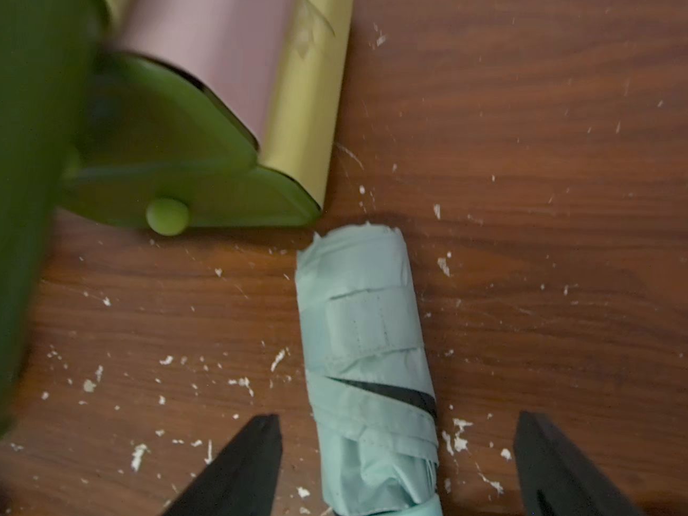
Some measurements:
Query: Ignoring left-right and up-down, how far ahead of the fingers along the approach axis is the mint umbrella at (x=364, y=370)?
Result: 67 mm more.
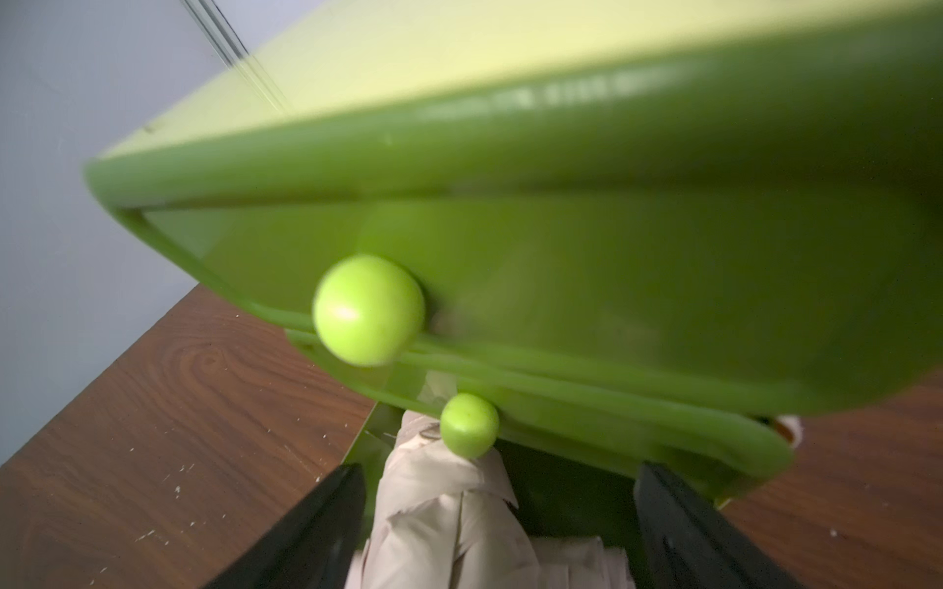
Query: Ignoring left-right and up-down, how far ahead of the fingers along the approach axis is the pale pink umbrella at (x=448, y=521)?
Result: 24 mm more.
